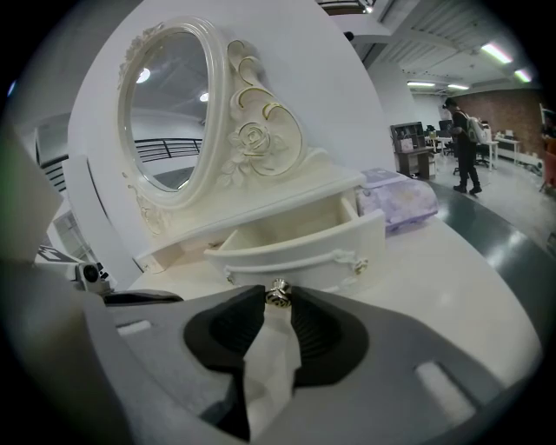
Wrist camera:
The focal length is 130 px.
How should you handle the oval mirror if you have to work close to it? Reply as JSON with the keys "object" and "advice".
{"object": "oval mirror", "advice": "Keep your gripper clear of the glass and move slowly so you don't scratch or crack it."}

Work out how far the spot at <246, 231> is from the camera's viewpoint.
Approximately 183 mm.

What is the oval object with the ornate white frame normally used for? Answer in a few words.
Looking at your reflection

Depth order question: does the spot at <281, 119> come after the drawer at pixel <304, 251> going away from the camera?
Yes.

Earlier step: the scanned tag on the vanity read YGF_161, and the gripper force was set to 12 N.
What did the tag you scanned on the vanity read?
The tag on the vanity read YGF_161.

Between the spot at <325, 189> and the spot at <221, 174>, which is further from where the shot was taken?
The spot at <221, 174>.

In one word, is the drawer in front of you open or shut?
Open

